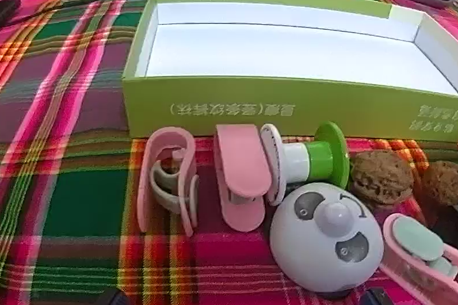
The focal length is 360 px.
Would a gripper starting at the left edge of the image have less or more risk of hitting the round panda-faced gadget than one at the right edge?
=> less
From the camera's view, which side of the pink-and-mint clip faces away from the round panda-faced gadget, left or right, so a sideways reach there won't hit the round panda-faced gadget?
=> right
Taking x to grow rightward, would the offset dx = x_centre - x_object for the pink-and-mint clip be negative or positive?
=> negative
